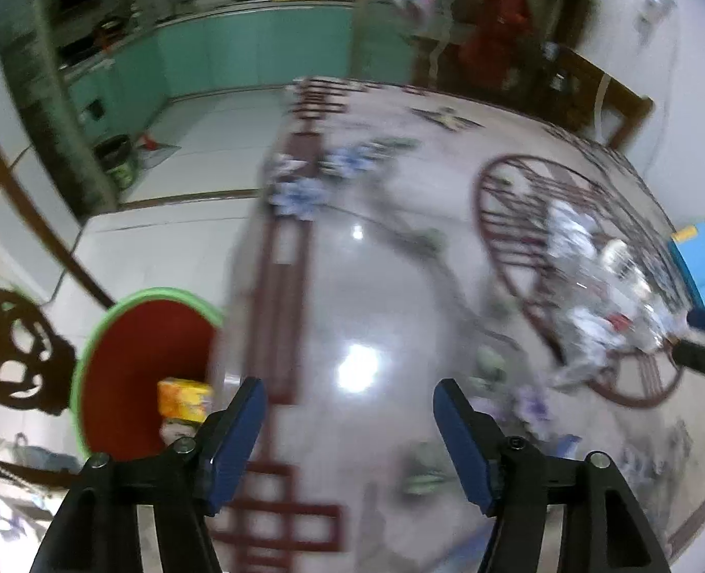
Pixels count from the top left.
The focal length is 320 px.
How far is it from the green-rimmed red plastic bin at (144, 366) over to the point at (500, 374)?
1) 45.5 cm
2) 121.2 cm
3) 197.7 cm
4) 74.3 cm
1

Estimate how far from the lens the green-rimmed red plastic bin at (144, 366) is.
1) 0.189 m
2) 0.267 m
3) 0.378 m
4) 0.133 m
3

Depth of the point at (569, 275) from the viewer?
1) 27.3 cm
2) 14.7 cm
1

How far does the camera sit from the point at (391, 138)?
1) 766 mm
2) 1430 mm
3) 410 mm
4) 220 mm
3

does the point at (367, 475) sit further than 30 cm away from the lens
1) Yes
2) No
2

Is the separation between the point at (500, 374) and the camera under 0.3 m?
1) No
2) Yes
2

